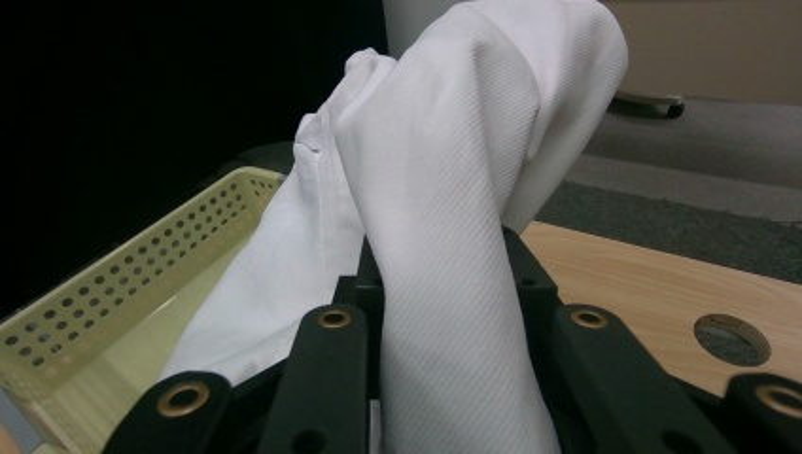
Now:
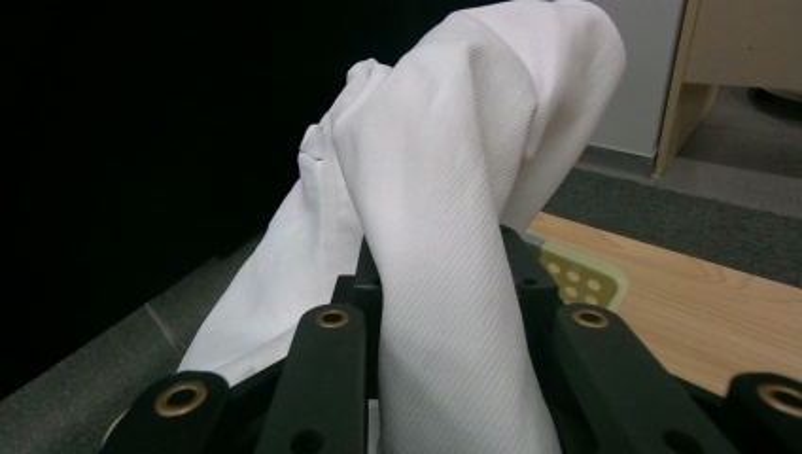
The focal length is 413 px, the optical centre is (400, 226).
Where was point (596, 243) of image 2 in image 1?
hidden
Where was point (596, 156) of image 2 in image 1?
hidden
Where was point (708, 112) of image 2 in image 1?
hidden
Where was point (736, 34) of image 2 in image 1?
hidden
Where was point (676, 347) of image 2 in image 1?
hidden
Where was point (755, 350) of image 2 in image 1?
hidden
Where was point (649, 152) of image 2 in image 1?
hidden
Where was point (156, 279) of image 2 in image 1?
[31, 283]
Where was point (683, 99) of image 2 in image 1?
hidden
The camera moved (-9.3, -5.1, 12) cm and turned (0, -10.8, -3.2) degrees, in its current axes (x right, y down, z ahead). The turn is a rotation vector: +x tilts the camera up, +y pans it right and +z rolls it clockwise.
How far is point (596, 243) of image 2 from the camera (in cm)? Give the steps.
In image 1: hidden, so can't triangulate
Estimated depth: about 41.0 cm
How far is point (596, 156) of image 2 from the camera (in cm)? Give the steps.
In image 1: hidden, so can't triangulate
Estimated depth: about 152.8 cm
